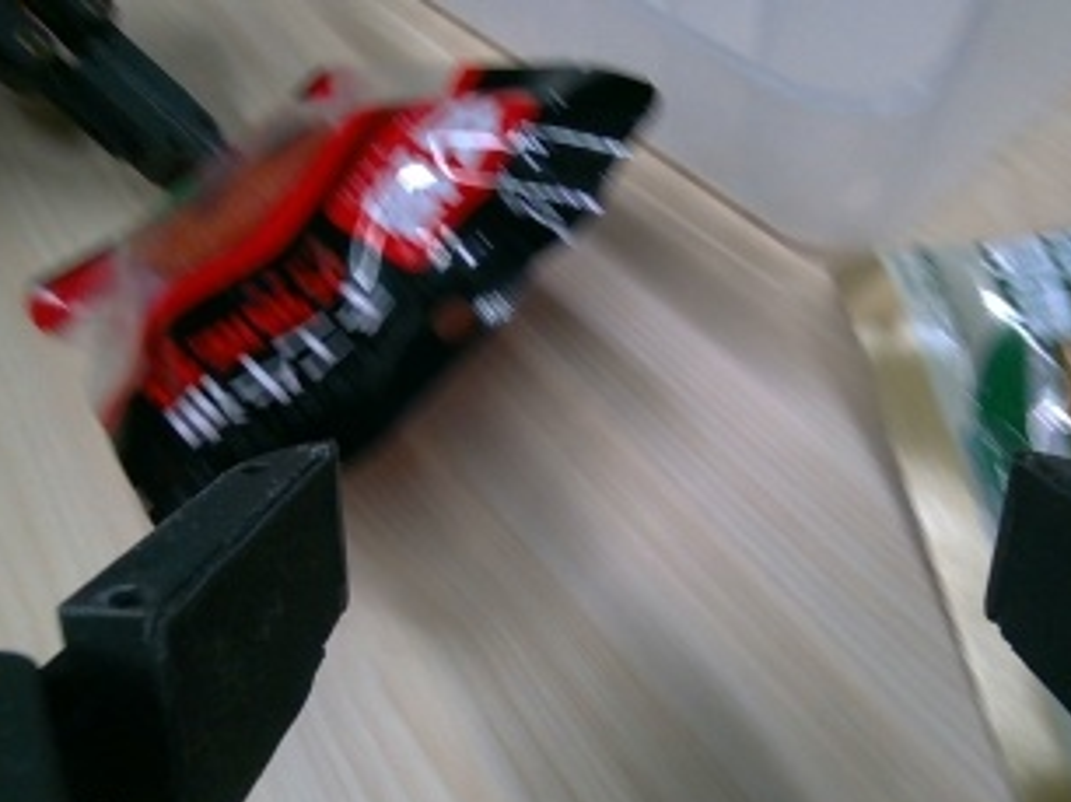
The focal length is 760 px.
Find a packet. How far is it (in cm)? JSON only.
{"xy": [274, 313], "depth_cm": 14.7}
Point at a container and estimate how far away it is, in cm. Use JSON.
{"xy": [834, 134], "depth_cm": 14.4}
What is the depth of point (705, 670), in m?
0.14
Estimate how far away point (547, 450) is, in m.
0.17
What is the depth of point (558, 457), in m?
0.17
